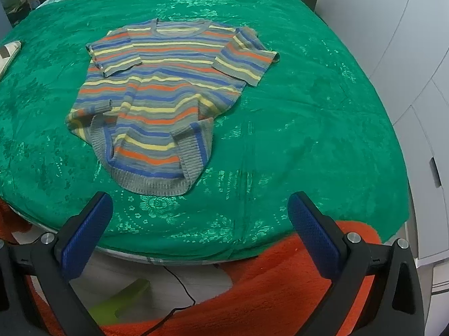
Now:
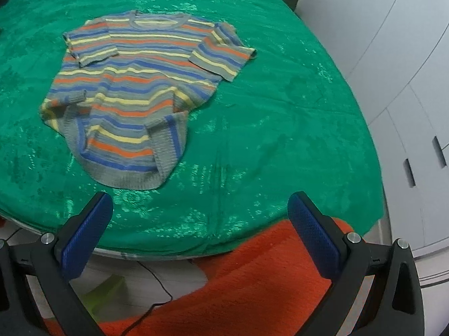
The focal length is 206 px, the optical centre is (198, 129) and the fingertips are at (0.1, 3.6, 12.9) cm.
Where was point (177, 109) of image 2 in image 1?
[202, 116]
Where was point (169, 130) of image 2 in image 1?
[195, 137]
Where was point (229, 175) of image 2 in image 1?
[255, 180]
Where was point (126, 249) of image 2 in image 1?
[152, 254]
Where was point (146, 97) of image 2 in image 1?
[171, 105]
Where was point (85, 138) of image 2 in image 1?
[111, 146]
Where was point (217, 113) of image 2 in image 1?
[242, 118]
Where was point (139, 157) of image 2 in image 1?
[165, 164]
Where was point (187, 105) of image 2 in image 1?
[212, 111]
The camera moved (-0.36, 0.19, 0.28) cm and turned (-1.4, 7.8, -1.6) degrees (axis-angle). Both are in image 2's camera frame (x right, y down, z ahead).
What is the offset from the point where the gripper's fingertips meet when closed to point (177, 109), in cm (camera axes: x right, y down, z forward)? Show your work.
Match in image 1: (202, 116)
Lens distortion: small
Without the rotation = (202, 116) rotated by (1.4, -7.8, 1.6) degrees = (174, 111)
Shift in x = 174 - 177 = -3 px, too small to triangulate
Estimated depth ≈ 33.3 cm
Right of the camera = (x - centre x) × depth / focal length = (177 - 198) × 33.3 / 206 = -3.4 cm
Down from the camera = (y - centre y) × depth / focal length = (109 - 129) × 33.3 / 206 = -3.2 cm
From the fingertips = (right, down, depth) - fingertips = (-3.4, -3.2, 33.3) - (0.1, 3.6, 12.9) = (-3.5, -6.8, 20.4) cm
Would the fingertips close on that exact spot? no
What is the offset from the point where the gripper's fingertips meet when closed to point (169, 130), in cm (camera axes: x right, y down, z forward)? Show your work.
Match in image 1: (195, 137)
Lens distortion: small
Without the rotation = (195, 137) rotated by (1.4, -7.8, 1.6) degrees = (167, 132)
Shift in x = 167 - 169 = -2 px, too small to triangulate
Estimated depth ≈ 29.6 cm
Right of the camera = (x - centre x) × depth / focal length = (169 - 198) × 29.6 / 206 = -4.2 cm
Down from the camera = (y - centre y) × depth / focal length = (130 - 129) × 29.6 / 206 = 0.1 cm
From the fingertips = (right, down, depth) - fingertips = (-4.2, 0.1, 29.6) - (0.1, 3.6, 12.9) = (-4.3, -3.5, 16.7) cm
Would the fingertips close on that exact spot? no
